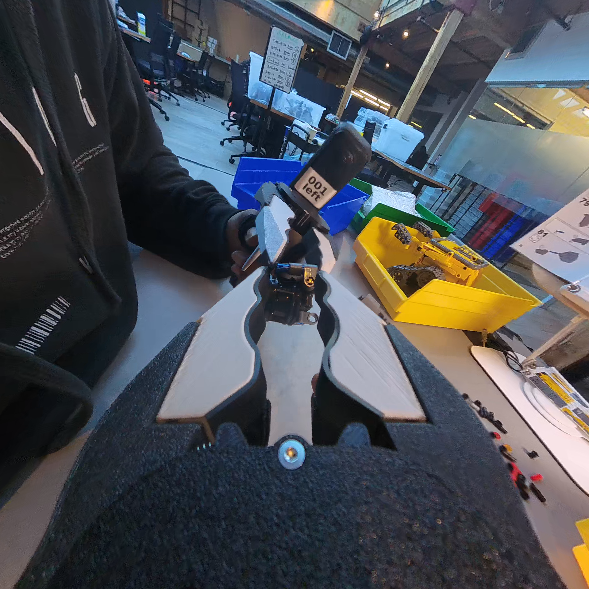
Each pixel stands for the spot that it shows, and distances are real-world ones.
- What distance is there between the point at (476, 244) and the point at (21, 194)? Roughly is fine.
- Between the point at (476, 244) and the point at (21, 194), the distance is 572 centimeters.
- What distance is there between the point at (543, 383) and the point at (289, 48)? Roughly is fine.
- Between the point at (543, 383) and the point at (289, 48), the distance is 241 centimeters.
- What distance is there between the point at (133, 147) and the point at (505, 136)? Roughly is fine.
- Between the point at (133, 147) and the point at (505, 136), the distance is 606 centimeters.
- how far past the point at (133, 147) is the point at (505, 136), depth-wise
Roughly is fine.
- Relative to the camera, the point at (505, 136) is deeper than the point at (133, 147) by 396 centimeters.
